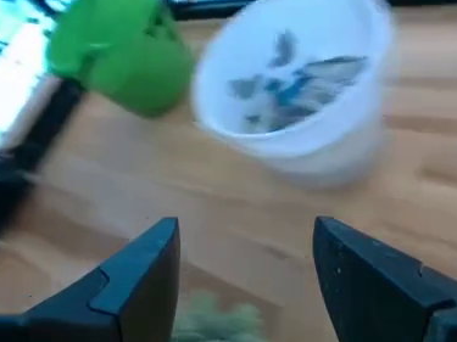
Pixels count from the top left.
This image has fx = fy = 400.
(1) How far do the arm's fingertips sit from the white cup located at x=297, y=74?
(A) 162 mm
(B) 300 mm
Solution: B
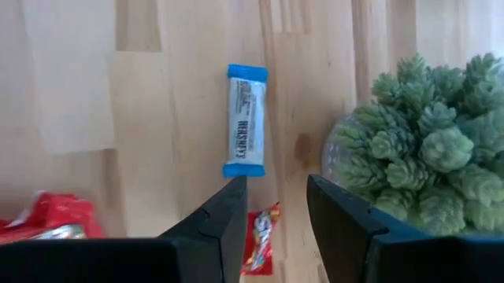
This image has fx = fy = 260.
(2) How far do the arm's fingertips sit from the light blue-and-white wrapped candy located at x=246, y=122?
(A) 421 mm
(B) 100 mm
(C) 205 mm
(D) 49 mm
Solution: B
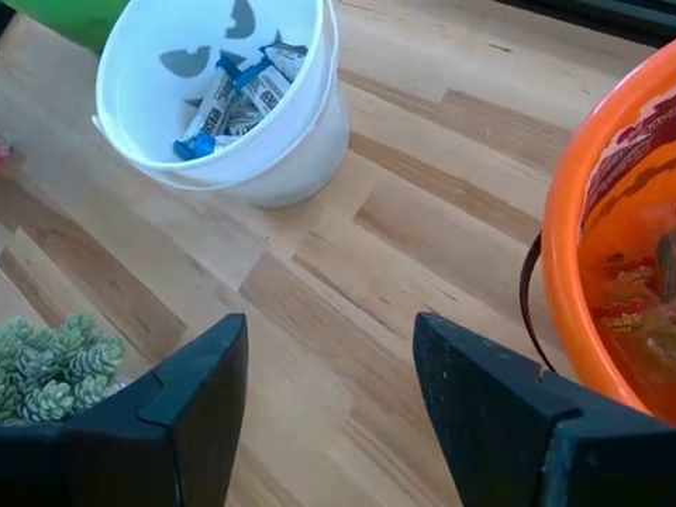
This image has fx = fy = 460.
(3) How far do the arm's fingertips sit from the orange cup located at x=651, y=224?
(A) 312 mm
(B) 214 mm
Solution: B
